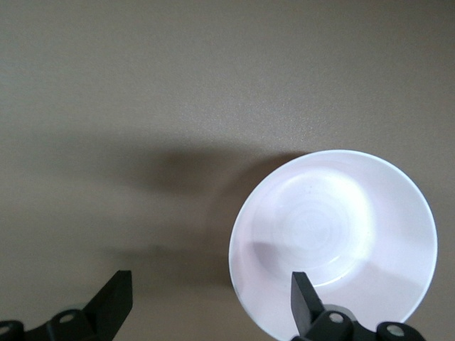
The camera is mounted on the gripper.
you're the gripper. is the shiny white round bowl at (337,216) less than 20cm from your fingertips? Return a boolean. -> true
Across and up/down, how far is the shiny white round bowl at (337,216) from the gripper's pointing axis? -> right: 8.5cm, up: 3.0cm
